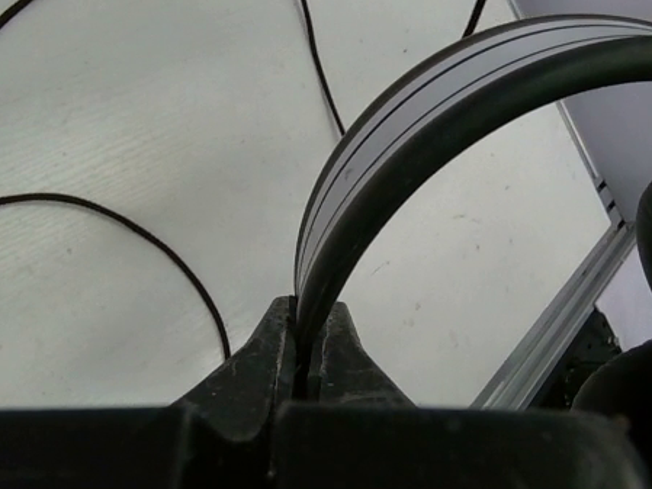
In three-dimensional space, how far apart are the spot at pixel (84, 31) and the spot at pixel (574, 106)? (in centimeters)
about 58.2cm
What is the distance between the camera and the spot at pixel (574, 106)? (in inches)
about 28.0in
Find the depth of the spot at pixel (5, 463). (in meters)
about 0.033m
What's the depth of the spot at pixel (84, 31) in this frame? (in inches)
about 14.3in
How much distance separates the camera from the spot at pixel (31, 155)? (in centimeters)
about 33.5cm
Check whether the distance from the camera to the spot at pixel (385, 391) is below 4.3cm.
no
